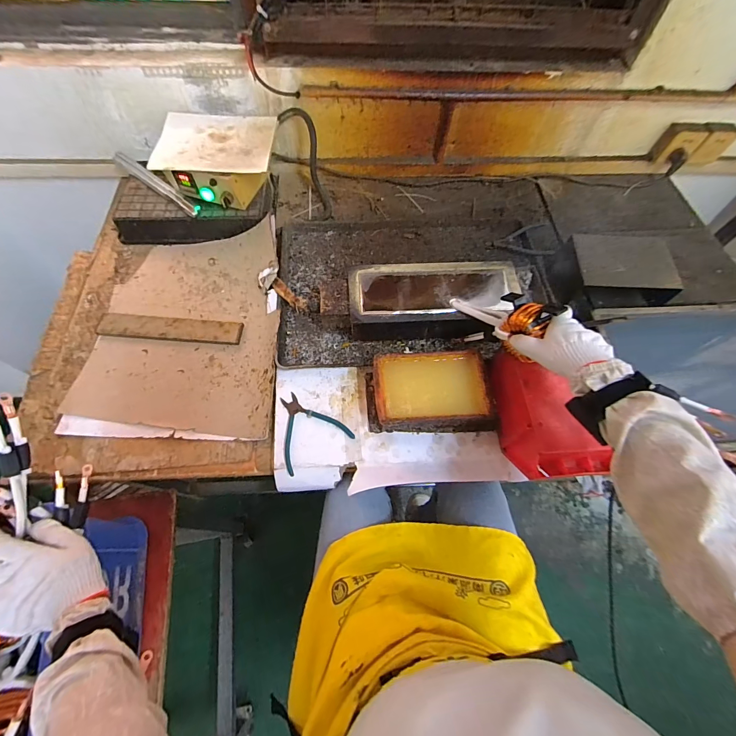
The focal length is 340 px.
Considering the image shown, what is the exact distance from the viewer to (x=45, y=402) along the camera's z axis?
660 millimetres

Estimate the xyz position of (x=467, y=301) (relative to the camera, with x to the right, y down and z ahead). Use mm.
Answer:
(190, -126, 653)

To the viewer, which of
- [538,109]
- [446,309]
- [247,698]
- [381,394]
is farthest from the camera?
[247,698]

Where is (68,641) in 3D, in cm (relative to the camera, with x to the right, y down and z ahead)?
(-32.1, 29.2, 36.8)

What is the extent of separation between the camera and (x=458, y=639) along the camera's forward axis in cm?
47.4

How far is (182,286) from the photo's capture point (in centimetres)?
80.2

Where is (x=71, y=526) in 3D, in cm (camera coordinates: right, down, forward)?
(-38.7, 20.7, 44.9)

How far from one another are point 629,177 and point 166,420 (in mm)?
1393

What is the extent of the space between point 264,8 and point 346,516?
0.983 metres

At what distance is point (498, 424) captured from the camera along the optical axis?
64.2 centimetres

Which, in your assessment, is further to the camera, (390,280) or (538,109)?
(538,109)

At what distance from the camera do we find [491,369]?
0.658 m

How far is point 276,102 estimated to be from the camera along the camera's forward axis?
825 mm

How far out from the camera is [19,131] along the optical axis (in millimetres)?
874

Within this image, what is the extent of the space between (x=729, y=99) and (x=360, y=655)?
4.870 feet

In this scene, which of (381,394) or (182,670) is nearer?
(381,394)

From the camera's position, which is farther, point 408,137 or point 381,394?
point 408,137

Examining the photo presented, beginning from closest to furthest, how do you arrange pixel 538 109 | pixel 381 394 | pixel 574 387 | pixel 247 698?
pixel 574 387 < pixel 381 394 < pixel 538 109 < pixel 247 698

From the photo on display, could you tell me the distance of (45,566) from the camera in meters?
0.404

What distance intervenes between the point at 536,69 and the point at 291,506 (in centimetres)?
157.6

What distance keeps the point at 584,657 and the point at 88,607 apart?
1525 millimetres

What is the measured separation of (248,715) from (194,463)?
2.971 feet

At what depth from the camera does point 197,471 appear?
0.627 meters
